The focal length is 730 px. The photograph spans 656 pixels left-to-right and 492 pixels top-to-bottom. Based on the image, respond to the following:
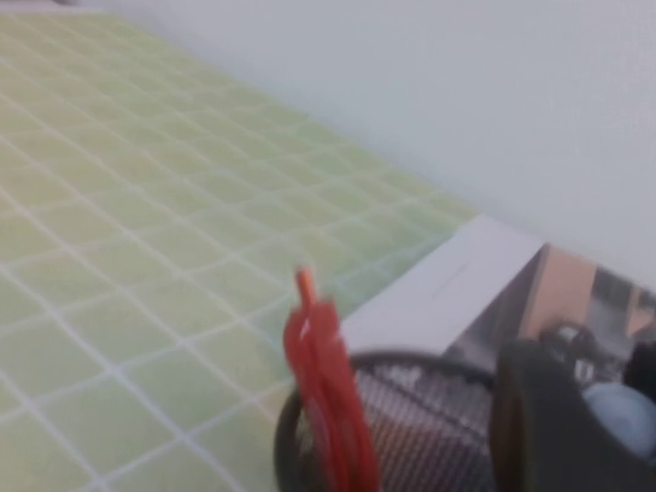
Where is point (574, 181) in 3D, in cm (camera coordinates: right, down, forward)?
(18.0, -4.7, 54.4)

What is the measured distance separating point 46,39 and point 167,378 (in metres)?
0.48

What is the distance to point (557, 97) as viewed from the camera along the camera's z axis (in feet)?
1.76

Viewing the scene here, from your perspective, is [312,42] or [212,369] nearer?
[212,369]

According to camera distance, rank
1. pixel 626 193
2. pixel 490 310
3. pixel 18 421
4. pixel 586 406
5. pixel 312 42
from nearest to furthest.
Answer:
pixel 586 406, pixel 18 421, pixel 490 310, pixel 626 193, pixel 312 42

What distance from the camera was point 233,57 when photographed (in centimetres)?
74.1

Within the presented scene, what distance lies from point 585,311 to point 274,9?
0.42m

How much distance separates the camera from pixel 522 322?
1.274 feet

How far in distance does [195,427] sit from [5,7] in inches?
23.80

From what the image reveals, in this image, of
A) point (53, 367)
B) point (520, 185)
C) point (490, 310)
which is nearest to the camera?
point (53, 367)

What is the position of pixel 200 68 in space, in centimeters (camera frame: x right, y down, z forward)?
(-12.7, -17.8, 72.9)

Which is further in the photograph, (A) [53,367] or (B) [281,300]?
(B) [281,300]

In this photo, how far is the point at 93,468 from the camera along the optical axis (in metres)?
0.27

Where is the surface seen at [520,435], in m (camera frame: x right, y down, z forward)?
(0.028, 0.028, 0.109)

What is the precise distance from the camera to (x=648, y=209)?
0.52 metres

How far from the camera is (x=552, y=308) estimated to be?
0.41 meters

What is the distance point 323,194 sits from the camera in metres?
0.54

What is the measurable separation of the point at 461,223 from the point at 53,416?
354mm

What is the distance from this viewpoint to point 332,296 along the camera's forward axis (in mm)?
420

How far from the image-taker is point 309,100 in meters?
0.69

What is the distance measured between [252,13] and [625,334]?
47.0 centimetres

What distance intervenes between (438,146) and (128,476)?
41.4cm
